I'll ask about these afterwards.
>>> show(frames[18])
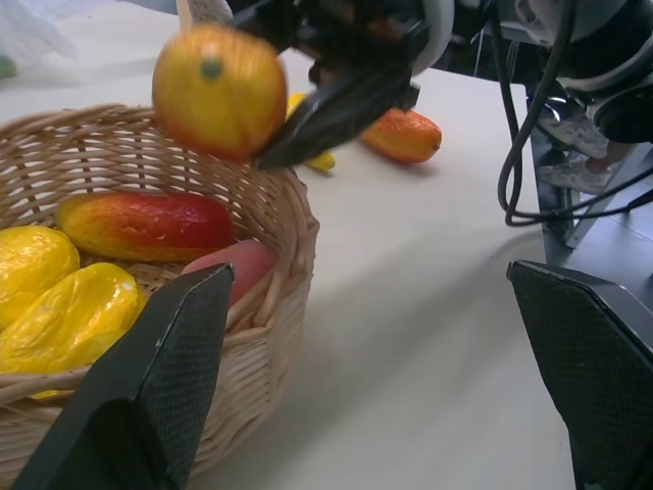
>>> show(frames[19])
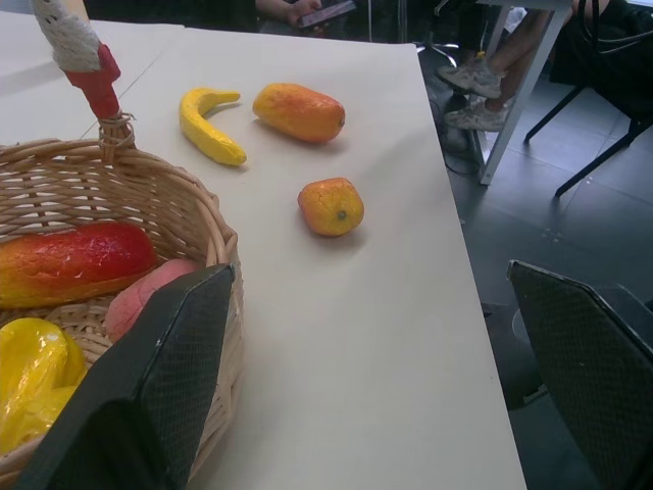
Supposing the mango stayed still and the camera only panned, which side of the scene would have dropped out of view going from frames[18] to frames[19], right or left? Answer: Right
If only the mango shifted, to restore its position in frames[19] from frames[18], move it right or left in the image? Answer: Right
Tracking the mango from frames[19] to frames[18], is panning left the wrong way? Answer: No
